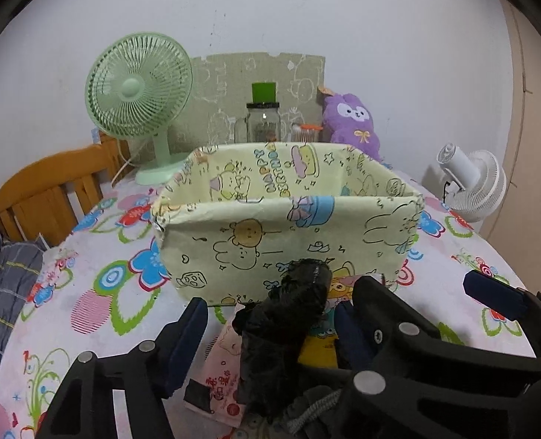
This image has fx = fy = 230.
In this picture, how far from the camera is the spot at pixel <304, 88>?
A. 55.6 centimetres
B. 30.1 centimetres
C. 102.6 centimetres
A
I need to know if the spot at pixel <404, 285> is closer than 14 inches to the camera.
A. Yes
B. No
A
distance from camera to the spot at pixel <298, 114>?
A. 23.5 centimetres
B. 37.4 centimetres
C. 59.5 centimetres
C
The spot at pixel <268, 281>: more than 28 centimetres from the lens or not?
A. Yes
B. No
B
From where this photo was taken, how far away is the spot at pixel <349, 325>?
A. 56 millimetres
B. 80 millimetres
B
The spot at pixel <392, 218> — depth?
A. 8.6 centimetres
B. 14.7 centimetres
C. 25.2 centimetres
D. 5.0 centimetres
B
